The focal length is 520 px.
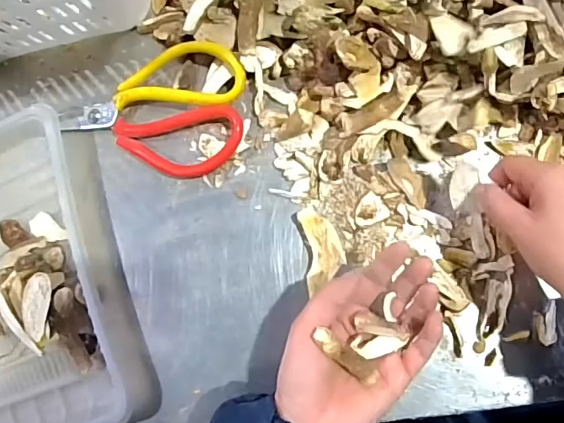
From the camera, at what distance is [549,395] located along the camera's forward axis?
0.372m

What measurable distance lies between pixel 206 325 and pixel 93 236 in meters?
0.120

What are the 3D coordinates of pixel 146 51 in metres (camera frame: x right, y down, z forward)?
(-0.120, -0.138, 0.421)

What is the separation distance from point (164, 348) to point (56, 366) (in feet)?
0.338

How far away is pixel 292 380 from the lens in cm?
31.7

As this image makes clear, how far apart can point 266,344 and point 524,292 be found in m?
0.209

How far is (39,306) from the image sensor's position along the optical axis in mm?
368

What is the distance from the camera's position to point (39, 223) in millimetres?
402

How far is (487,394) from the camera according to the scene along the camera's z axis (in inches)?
14.65

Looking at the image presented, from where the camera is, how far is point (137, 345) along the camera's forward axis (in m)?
0.398

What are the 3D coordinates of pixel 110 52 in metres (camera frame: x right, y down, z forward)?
(-0.155, -0.142, 0.427)

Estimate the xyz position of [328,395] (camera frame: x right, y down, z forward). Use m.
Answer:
(0.027, 0.115, 0.312)

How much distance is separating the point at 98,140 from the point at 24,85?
10.4 centimetres

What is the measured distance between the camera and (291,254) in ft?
1.292

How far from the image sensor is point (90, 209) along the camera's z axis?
0.410m

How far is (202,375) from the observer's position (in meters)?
0.392

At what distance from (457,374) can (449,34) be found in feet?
0.849

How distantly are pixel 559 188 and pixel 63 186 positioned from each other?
354mm
